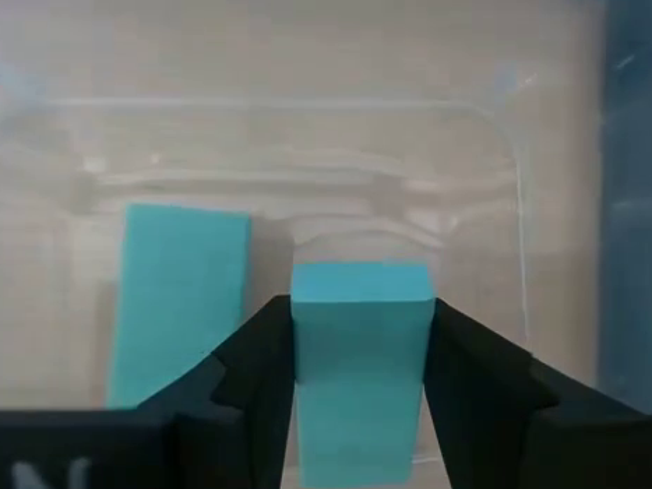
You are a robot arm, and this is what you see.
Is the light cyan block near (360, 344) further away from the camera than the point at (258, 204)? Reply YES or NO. NO.
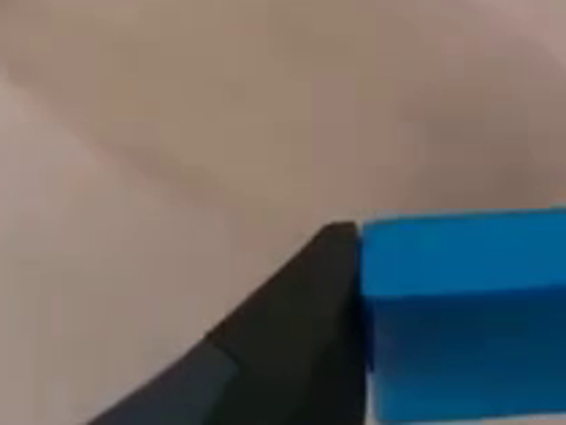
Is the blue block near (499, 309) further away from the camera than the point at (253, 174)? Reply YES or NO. NO.
